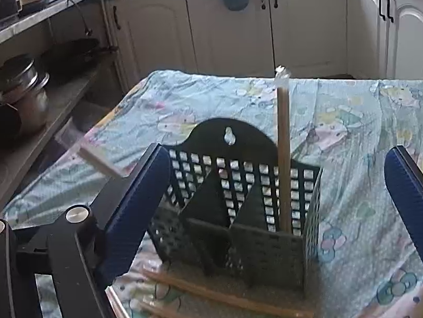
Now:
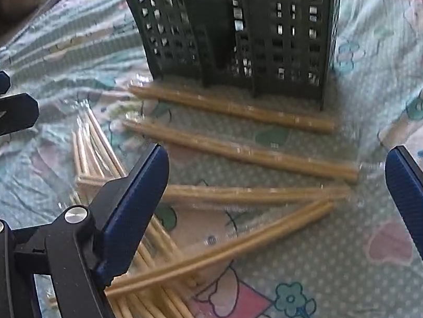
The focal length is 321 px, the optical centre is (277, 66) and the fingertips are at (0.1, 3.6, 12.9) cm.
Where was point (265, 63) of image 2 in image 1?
[256, 270]
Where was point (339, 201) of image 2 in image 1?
out of view
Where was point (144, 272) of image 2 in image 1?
out of view
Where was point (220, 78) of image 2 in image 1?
[219, 272]
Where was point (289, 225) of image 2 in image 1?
out of view
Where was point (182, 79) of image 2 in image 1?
[187, 266]
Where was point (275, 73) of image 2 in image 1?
[264, 275]
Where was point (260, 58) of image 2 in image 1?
[251, 267]
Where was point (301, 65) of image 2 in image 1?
[285, 273]
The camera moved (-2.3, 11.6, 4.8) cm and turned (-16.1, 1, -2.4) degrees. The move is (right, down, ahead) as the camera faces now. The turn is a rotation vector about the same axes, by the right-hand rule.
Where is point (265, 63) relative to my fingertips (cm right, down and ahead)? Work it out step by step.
Match in image 1: (256, 270)
Lens distortion: too large to triangulate
Estimated depth ≈ 25.7 cm
Right of the camera = (x - centre x) · depth / focal length = (265 - 277) · 25.7 / 321 = -1.0 cm
Down from the camera = (y - centre y) · depth / focal length = (63 - 66) · 25.7 / 321 = -0.2 cm
Offset = (right, down, depth) - fingertips = (-1.0, -0.2, 25.7) - (0.1, 3.6, 12.9) = (-1.1, -3.8, 12.8) cm
Is that point where the fingertips would close? no
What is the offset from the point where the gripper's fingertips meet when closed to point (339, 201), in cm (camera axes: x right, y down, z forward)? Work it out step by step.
Match in image 1: out of view, so can't triangulate
Estimated depth ≈ 19.5 cm
Right of the camera ≈ 4.1 cm
Down from the camera ≈ 8.9 cm
Offset = (right, down, depth) - fingertips = (4.1, 8.9, 19.5) - (0.1, 3.6, 12.9) = (4.0, 5.3, 6.6) cm
Is that point where the fingertips would close? no
